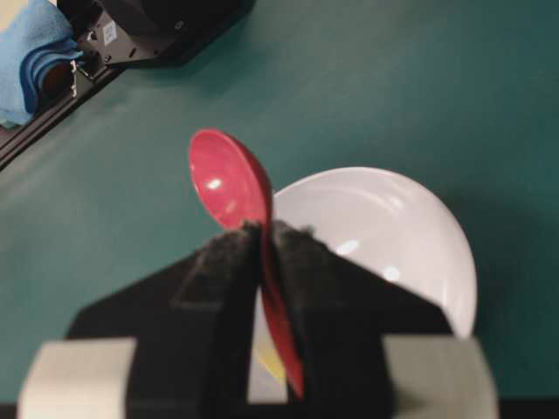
[request] Measure how far the surface at x=443, y=83 and the surface at x=21, y=227 are from each other. I need it in cm. A rough figure will do.
[reply] ~45 cm.
[request] how far past the surface at x=296, y=35 is the surface at x=94, y=44, depth-wise
I need it in cm. A rough figure will do.
[reply] ~13 cm.
[request] Determine whether the surface at x=331, y=142 is positioned farther from the camera than the surface at x=35, y=270. (yes/no)
[reply] No.
[request] Give me the range from the camera to the surface at x=272, y=135. I need it in cm. A rough figure will do.
[reply] ~47 cm.
[request] Tell me: the surface at x=21, y=227 or the surface at x=443, y=83, which is nearer the camera?
[reply] The surface at x=443, y=83.
[request] Estimate, in the real 3D scene, the distance from the surface at x=272, y=135 to the surface at x=35, y=270. I need it in cm. A rough figure will do.
[reply] ~27 cm.
